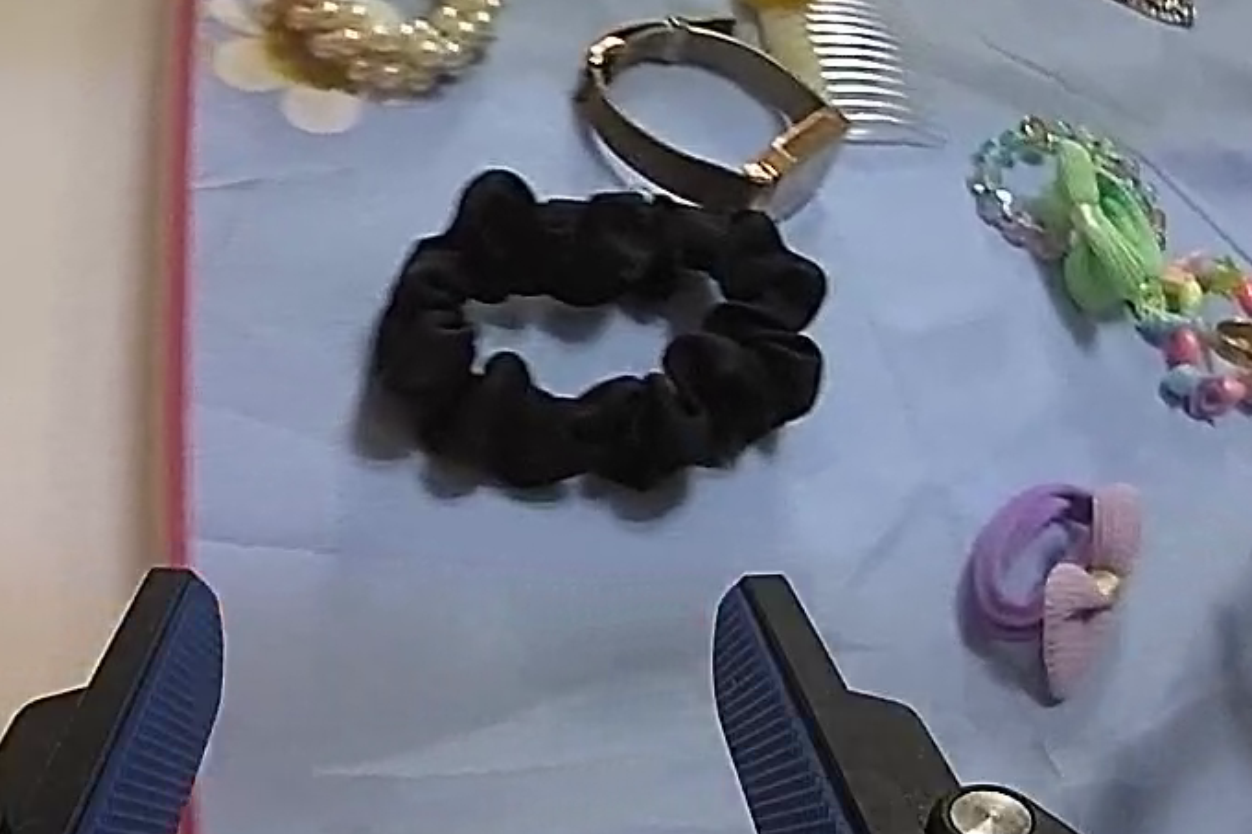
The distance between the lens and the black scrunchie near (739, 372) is 211 mm.
